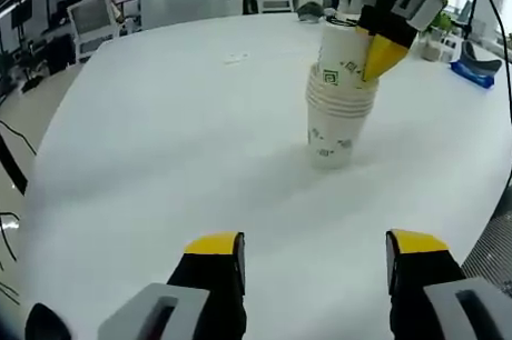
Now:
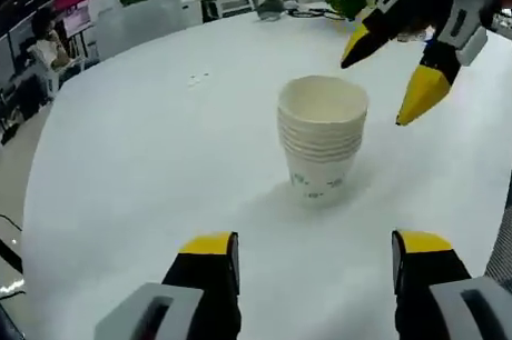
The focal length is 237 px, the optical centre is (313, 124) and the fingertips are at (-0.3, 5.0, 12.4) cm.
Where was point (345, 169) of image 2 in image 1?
[356, 131]
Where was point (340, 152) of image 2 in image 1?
[353, 111]
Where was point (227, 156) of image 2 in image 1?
[253, 121]
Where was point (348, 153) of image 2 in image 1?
[360, 114]
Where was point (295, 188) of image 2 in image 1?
[310, 145]
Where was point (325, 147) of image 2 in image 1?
[342, 103]
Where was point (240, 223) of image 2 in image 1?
[253, 178]
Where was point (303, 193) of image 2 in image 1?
[316, 150]
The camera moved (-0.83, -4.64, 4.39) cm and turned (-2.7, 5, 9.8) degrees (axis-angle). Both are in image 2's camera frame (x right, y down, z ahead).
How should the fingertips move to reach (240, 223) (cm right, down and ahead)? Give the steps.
In image 1: (253, 178)
Lens distortion: too large to triangulate
Estimated depth ≈ 21.6 cm
Right of the camera ≈ -7.4 cm
Down from the camera ≈ 10.1 cm
From the fingertips = (right, down, depth) − fingertips = (-7.4, 10.1, 21.6) − (-0.3, 5.0, 12.4) = (-7.1, 5.1, 9.2) cm
Between the fingers? no
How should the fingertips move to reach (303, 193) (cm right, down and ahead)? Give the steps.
In image 1: (316, 150)
Lens distortion: small
With the camera's turn undone = (316, 150) rotated by (2.7, -5, -9.8) degrees = (299, 140)
Shift in y = 140 − 193 = -53 px
Pixels from centre = 140 − 124 = 16 px
Depth = (focal length × move down − pixels from centre × move ahead) / shift = (237 × (-4.64) − 16 × 4.39) / (-53) = (-1099.68 − 70.24) / (-53) = -1169.92 / (-53) = 22.1 cm
Right of the camera ≈ -1.0 cm
Down from the camera ≈ 6.7 cm
From the fingertips = (right, down, depth) − fingertips = (-1.0, 6.7, 22.1) − (-0.3, 5.0, 12.4) = (-0.7, 1.7, 9.7) cm
Between the fingers? no
